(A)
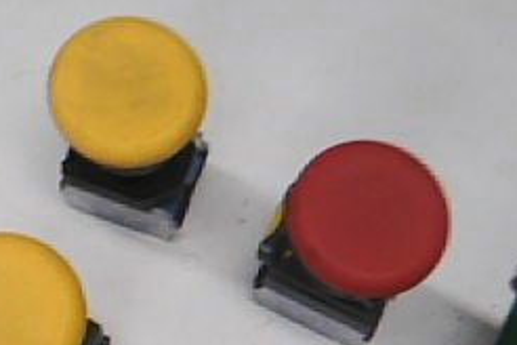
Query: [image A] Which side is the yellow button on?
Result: Left
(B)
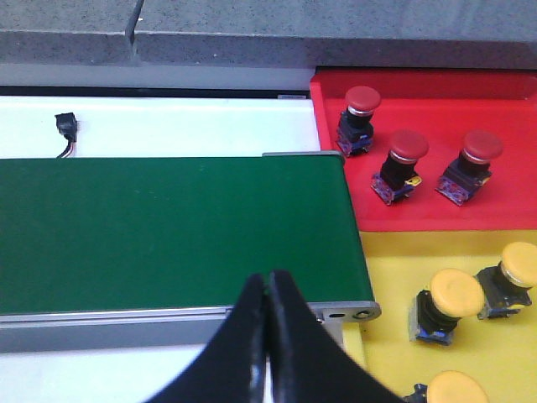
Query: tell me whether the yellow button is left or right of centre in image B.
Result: Right
